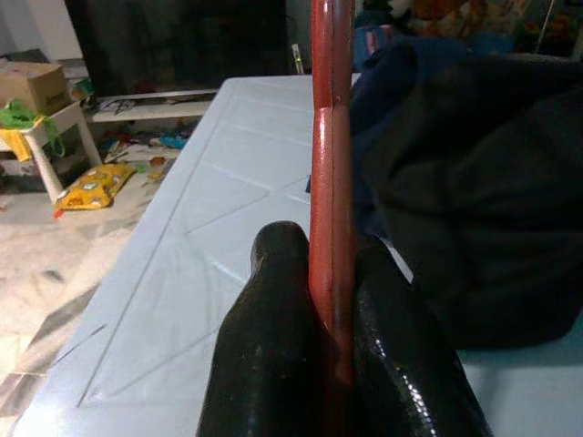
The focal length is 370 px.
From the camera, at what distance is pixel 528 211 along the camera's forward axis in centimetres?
20.4

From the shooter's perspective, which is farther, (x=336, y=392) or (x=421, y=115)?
(x=421, y=115)

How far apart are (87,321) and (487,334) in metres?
0.25

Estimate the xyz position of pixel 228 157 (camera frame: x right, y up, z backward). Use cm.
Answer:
(-8.1, 7.8, -46.3)

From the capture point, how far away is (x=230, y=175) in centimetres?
42.1

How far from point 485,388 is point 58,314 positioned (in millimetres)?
1397

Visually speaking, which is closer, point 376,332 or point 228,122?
point 376,332

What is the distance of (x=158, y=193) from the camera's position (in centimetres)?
39.6

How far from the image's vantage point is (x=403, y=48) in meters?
0.34

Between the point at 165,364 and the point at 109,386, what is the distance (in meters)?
0.03

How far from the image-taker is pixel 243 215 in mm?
347

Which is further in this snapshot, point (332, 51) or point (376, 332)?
point (332, 51)

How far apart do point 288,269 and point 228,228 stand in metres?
0.26

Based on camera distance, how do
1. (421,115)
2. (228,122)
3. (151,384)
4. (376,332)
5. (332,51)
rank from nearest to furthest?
(376,332), (332,51), (151,384), (421,115), (228,122)

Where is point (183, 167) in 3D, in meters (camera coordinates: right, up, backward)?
(-0.133, 0.063, -0.446)

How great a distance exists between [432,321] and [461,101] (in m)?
0.23

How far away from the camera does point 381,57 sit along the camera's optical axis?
0.35 m

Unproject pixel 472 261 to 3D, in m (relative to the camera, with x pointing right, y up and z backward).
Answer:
(0.104, -0.025, -0.211)

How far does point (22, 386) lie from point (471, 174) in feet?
4.17

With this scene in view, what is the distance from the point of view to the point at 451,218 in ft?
0.74

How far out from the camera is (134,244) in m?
0.32

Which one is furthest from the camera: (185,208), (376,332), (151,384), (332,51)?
(185,208)

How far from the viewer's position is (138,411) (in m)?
0.19
